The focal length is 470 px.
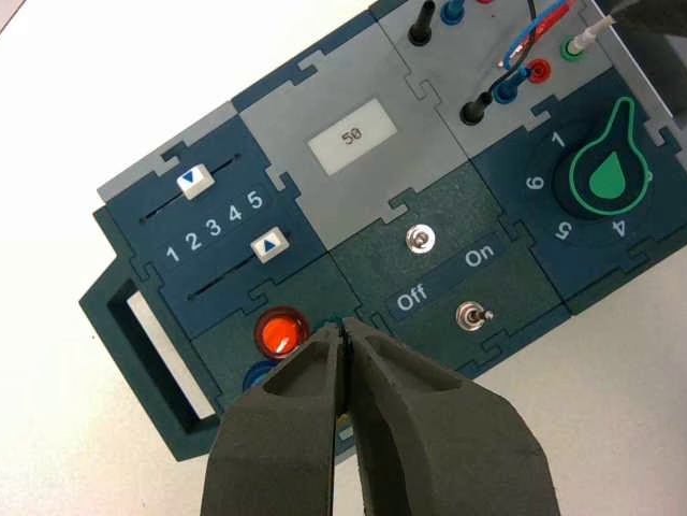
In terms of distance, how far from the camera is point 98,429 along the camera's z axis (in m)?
0.36

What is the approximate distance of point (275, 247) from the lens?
0.27m

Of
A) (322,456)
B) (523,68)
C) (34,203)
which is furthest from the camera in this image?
(34,203)

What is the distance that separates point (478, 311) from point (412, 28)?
0.17m

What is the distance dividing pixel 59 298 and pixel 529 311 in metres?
0.35

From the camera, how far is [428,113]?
0.29m

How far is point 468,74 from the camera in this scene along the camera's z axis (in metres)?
0.29

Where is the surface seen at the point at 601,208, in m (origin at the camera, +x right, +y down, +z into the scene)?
(0.143, -0.028, 0.268)

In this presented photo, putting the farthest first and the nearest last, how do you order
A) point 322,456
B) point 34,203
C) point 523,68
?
point 34,203 > point 523,68 > point 322,456

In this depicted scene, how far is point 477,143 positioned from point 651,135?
102 millimetres

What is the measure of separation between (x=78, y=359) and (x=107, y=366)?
0.02 m

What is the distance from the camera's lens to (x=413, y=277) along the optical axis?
28.9 cm

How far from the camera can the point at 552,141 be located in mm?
290

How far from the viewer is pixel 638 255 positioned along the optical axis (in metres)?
0.29

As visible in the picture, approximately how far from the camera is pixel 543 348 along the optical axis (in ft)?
1.24

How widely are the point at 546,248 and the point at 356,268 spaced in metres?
0.12

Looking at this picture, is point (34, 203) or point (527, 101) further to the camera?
point (34, 203)

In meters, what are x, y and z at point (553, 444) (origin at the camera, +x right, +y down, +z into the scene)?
(0.168, 0.150, 0.383)

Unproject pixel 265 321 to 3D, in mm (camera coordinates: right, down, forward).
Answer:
(-48, 39, 282)

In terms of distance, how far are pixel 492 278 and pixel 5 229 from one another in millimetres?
374

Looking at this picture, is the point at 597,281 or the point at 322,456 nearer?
the point at 322,456

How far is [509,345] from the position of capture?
290 millimetres

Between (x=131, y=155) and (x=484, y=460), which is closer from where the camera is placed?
(x=484, y=460)
